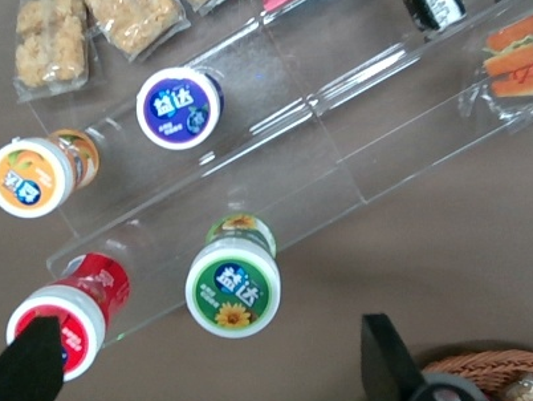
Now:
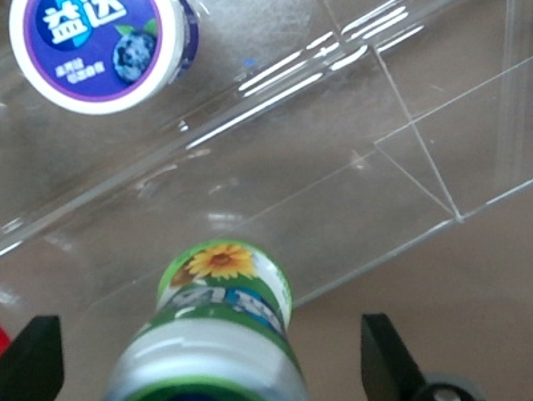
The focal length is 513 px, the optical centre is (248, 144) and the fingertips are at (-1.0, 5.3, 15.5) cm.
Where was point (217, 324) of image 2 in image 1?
[240, 239]
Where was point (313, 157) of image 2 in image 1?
[287, 171]
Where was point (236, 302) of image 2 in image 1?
[247, 236]
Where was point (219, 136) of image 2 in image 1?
[239, 160]
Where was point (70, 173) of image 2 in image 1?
[147, 181]
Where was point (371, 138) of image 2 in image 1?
[317, 159]
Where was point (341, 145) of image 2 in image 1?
[301, 165]
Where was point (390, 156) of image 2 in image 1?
[328, 168]
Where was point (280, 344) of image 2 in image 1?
[267, 252]
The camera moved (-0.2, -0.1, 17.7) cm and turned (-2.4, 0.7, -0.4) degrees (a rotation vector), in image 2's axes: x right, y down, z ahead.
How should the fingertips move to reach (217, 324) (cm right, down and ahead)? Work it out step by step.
Same point in image 1: (240, 239)
Lens distortion: small
Corrected for the turn = (240, 239) rotated by (2.4, -0.7, 0.4) degrees = (233, 217)
Shift in y = 217 - 324 = -107 px
Pixels from centre = 217 - 144 = 73 px
Depth = (focal length · move down - pixels from centre · move ahead) / shift = (513 · (-0.1) - 73 · 17.7) / (-107) = (-51.3 - 1292.1) / (-107) = -1343.4 / (-107) = 12.6 cm
Right of the camera = (x - centre x) · depth / focal length = (217 - 248) · 12.6 / 513 = -0.8 cm
Down from the camera = (y - centre y) · depth / focal length = (324 - 144) · 12.6 / 513 = 4.4 cm
Offset = (right, down, depth) - fingertips = (-0.8, 4.4, 12.6) - (-1.0, 5.3, 15.5) = (0.2, -0.9, -2.9) cm
Between the fingers? maybe
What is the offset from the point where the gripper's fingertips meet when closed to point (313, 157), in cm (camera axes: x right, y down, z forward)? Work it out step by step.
Same point in image 1: (287, 171)
Lens distortion: small, but the shift is too small to rely on once the turn is undone
Depth ≈ 19.7 cm
Right of the camera = (x - centre x) · depth / focal length = (313 - 248) · 19.7 / 513 = 2.5 cm
Down from the camera = (y - centre y) · depth / focal length = (157 - 144) · 19.7 / 513 = 0.5 cm
Offset = (right, down, depth) - fingertips = (2.5, 0.5, 19.7) - (-1.0, 5.3, 15.5) = (3.5, -4.8, 4.2) cm
Between the fingers? no
